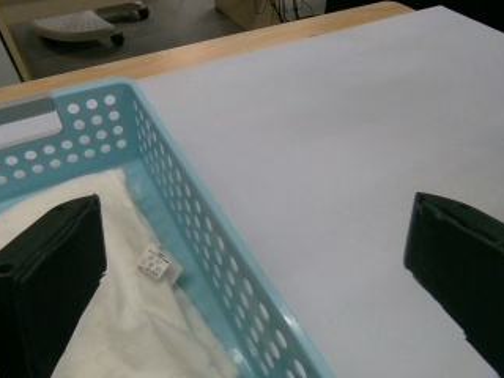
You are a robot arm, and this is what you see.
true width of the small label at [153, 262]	2 cm
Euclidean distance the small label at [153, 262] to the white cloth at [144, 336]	5 cm
